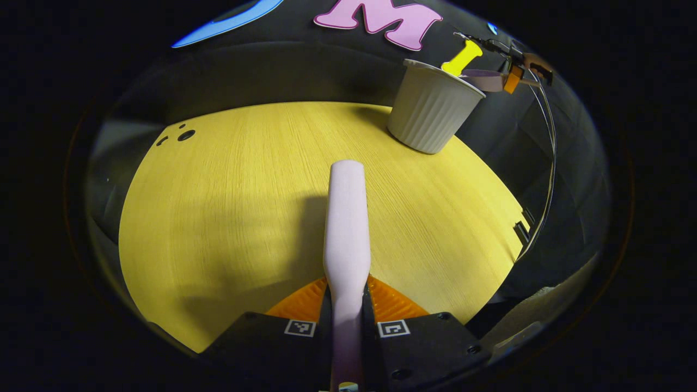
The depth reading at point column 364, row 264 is 11.1 cm.
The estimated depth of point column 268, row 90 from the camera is 33.7 cm.
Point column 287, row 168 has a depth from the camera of 26.1 cm.
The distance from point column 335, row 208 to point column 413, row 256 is 14.8 cm.
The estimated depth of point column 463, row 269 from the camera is 20.8 cm.
